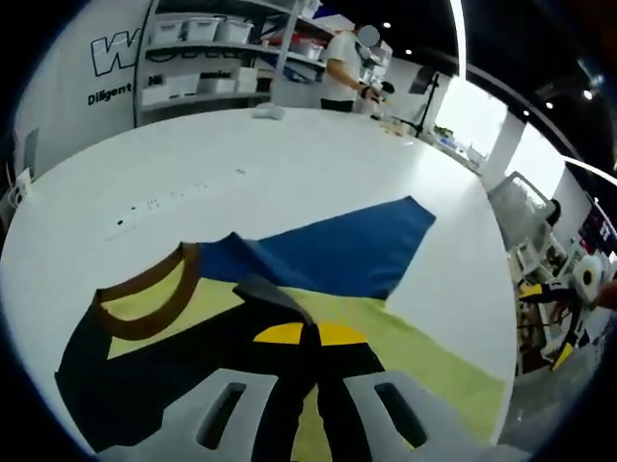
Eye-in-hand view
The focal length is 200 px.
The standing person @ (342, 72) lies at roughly 1119 mm from the camera.
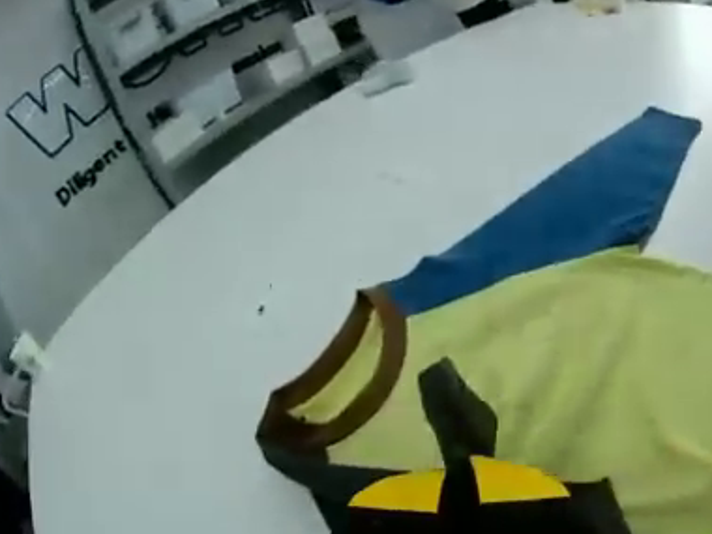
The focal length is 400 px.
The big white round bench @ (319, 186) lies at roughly 570 mm from the camera.
